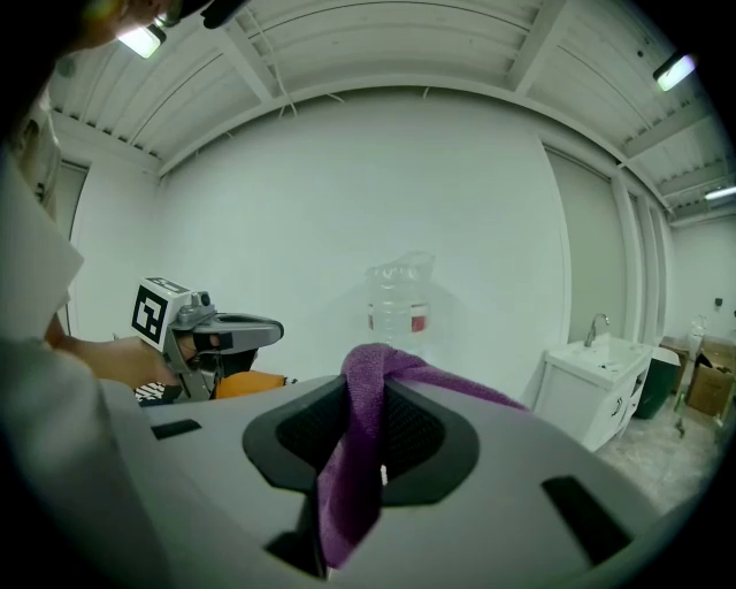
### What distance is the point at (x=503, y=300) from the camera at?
935 millimeters

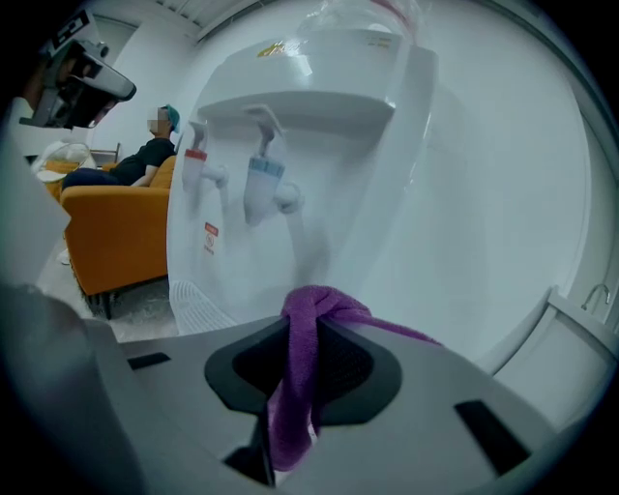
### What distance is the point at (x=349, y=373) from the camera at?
65 millimeters

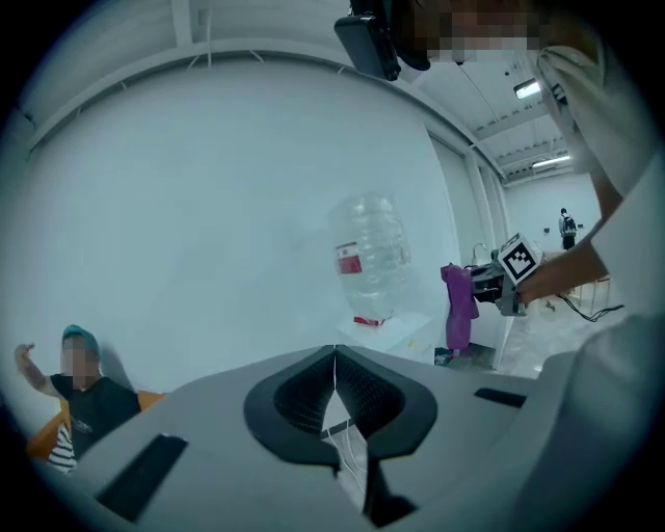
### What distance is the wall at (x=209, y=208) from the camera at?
583 millimeters

